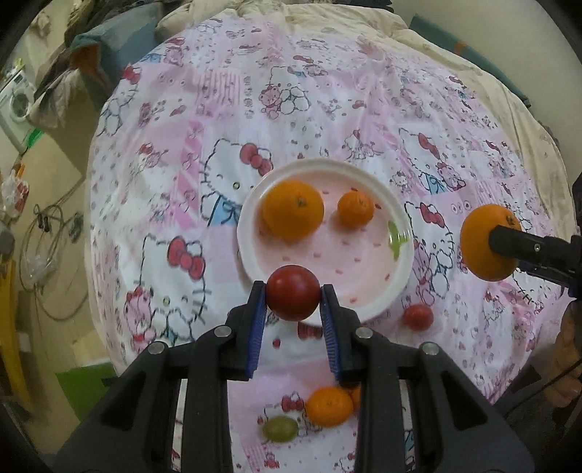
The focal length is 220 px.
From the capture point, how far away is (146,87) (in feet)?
0.822

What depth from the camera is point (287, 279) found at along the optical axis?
0.363 feet

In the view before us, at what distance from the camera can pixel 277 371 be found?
7.40 inches

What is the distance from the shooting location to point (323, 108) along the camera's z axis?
0.346 m

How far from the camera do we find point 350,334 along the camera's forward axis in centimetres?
7.9

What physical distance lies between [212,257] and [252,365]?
0.526 feet

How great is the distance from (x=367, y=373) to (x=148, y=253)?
220 mm

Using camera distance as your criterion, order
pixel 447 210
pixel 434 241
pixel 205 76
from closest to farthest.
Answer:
pixel 434 241 → pixel 447 210 → pixel 205 76

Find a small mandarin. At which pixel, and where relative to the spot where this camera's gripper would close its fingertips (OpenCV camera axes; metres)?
(355, 210), offset (0.071, -0.061, 0.113)

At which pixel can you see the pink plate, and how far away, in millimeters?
[363, 269], 247 millimeters

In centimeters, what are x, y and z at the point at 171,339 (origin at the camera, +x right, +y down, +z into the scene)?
(-11.5, 10.0, 17.3)

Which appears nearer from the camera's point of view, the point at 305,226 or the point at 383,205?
the point at 305,226

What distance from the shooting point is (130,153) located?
0.252 m

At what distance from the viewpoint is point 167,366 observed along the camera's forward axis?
0.197ft

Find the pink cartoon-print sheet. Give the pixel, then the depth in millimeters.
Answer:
[327,109], 354 millimeters

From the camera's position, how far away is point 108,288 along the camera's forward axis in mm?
195

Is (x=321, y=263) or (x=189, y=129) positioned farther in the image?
(x=189, y=129)

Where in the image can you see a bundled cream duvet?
(291, 14)

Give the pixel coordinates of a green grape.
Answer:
(279, 429)

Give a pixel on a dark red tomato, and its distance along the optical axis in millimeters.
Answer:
[293, 298], 108 millimeters

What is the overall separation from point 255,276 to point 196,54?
0.456 m

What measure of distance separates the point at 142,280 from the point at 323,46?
0.689m

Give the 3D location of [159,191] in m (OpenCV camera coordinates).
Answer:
(-0.153, -0.049, 0.222)
